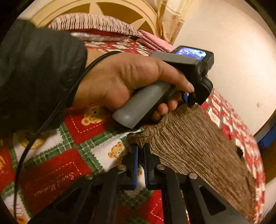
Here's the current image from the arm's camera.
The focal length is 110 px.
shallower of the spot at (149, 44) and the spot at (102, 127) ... The spot at (102, 127)
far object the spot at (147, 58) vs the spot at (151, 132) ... The spot at (151, 132)
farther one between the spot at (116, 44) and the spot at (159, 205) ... The spot at (116, 44)
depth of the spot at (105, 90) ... 10 cm
